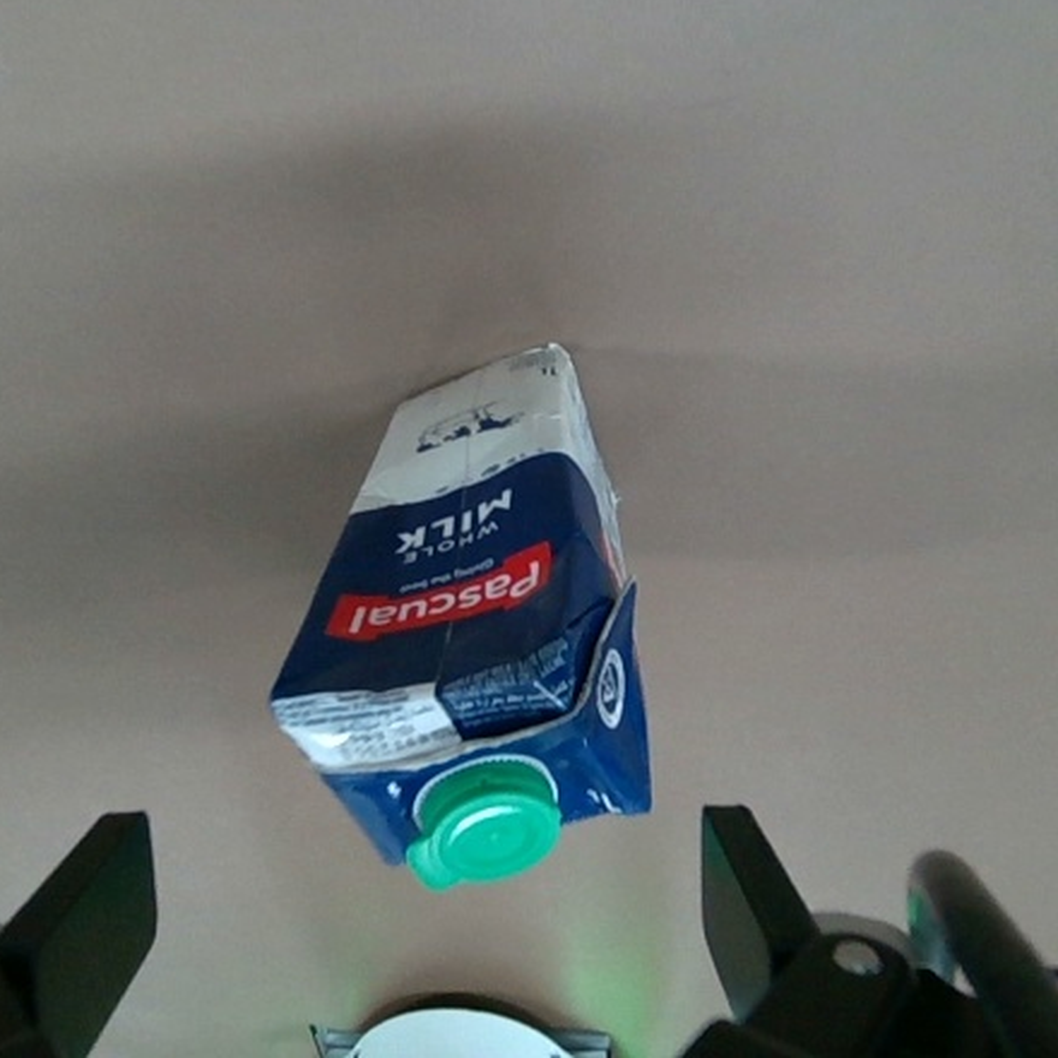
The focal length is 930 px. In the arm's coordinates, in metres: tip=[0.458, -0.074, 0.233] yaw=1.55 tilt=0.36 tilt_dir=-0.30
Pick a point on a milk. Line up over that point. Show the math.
Milk: pixel (472, 638)
Where the gripper would land: (455, 682)
Gap right in the image ≈ 0.003 m
Gap up in the image ≈ 0.002 m
Image right, in the arm's axes = (cos(yaw), sin(yaw)) = (cos(1.55), sin(1.55)) = (0.021, 1.000)
Image up, in the arm's axes = (-sin(yaw), cos(yaw)) = (-1.000, 0.021)
Move = gap right * image right + gap up * image up = 0.003 * (0.021, 1.000) + 0.002 * (-1.000, 0.021) = (-0.002, 0.003) m
Goal = tip + move = (0.458, -0.074) + (-0.002, 0.003) = (0.456, -0.071) m
Length of the move = sqrt((-0.002)^2 + 0.003^2) = 0.004 m
Lined up before moving (within 0.02 m)? 0.004 < 0.02, so yes
